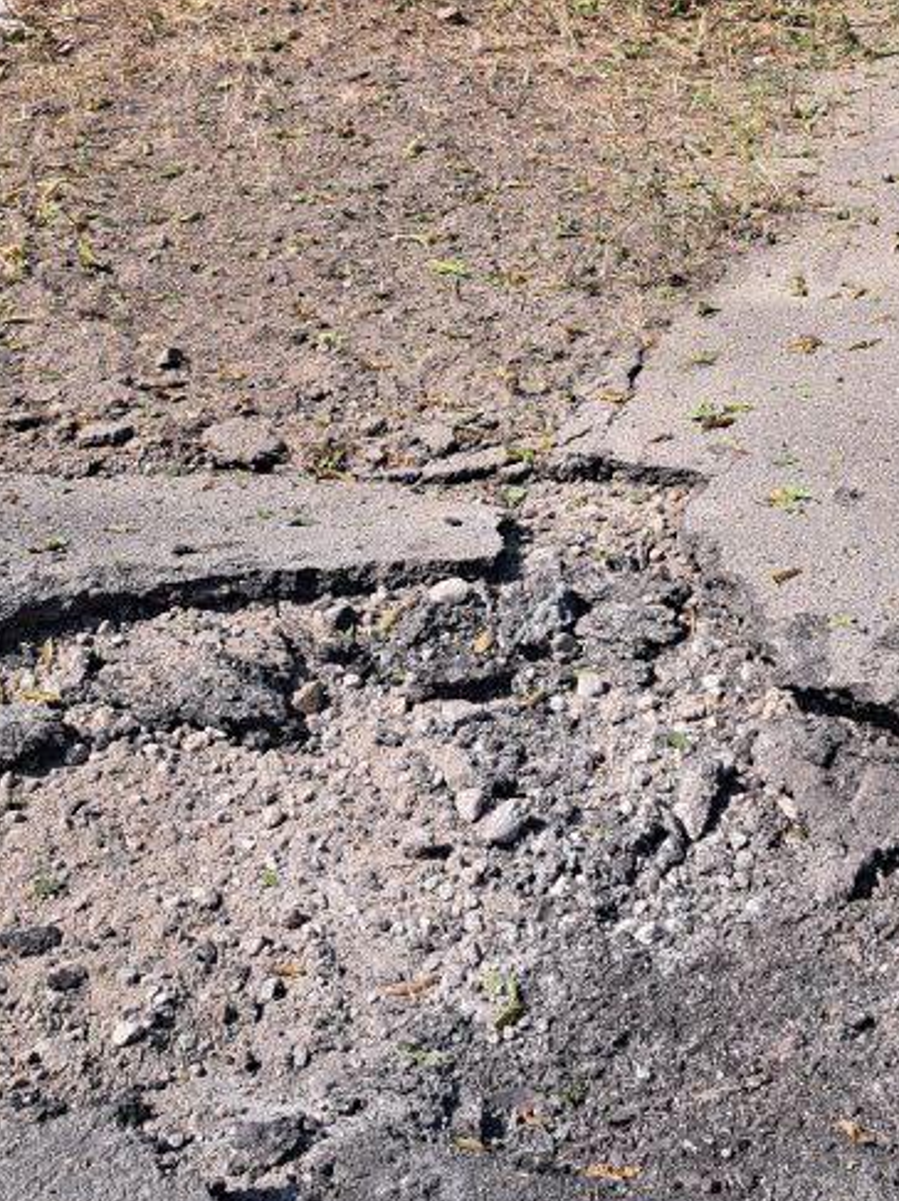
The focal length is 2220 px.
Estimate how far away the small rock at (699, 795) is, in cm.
355.1
